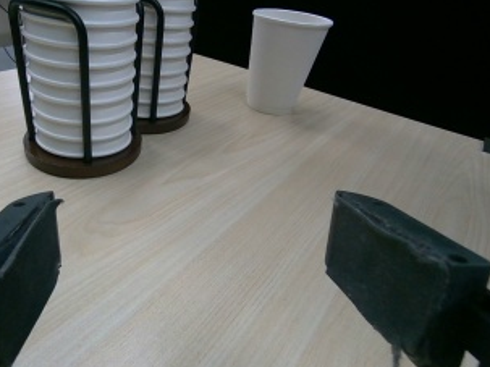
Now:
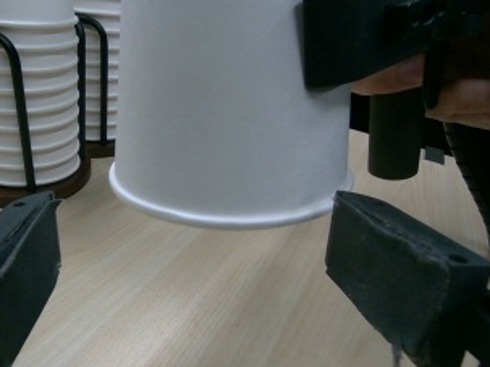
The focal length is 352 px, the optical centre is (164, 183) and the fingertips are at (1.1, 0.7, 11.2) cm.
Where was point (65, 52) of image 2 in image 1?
[127, 29]
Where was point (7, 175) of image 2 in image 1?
[66, 146]
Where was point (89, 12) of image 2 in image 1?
out of view
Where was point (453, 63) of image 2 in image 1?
out of view
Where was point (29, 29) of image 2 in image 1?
[97, 6]
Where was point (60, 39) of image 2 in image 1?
[123, 16]
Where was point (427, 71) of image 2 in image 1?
out of view
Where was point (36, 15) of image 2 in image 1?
out of view
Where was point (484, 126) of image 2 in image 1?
out of view
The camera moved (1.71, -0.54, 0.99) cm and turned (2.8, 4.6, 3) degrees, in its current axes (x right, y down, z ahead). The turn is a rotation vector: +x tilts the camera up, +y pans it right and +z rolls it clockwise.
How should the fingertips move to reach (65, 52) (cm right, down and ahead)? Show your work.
Match in image 1: (127, 29)
Lens distortion: small
Corrected for the turn = (127, 29) rotated by (-2.8, -4.6, -3) degrees = (92, 50)
Disparity in x = 92 − 65 = 27 px
Pixels from centre = 92 − 164 = -72 px
Depth = (focal length × move right − pixels from centre × move ahead) / disparity = (352 × 1.71 − (-72) × 0.99) / 27 = (601.92 − (-71.28)) / 27 = 673.2 / 27 = 24.9 cm
Right of the camera ≈ -7.1 cm
Down from the camera ≈ -9.4 cm
Offset = (right, down, depth) − fingertips = (-7.1, -9.4, 24.9) − (1.1, 0.7, 11.2) = (-8.2, -10.1, 13.7) cm
Between the fingers? no
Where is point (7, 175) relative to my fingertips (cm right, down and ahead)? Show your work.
Match in image 1: (66, 146)
Lens distortion: small
Corrected for the turn = (66, 146) rotated by (-2.8, -4.6, -3) degrees = (34, 169)
Disparity in x = 34 − 7 = 27 px
Pixels from centre = 34 − 164 = -130 px
Depth = (focal length × move right − pixels from centre × move ahead) / disparity = (352 × 1.71 − (-130) × 0.99) / 27 = (601.92 − (-128.7)) / 27 = 730.62 / 27 = 27.1 cm
Right of the camera = (x − centre x) × depth / focal length = (7 − 164) × 27.1 / 352 = -12.1 cm
Down from the camera = (y − centre y) × depth / focal length = (175 − 183) × 27.1 / 352 = -0.6 cm
Offset = (right, down, depth) − fingertips = (-12.1, -0.6, 27.1) − (1.1, 0.7, 11.2) = (-13.2, -1.3, 15.9) cm
Between the fingers? no
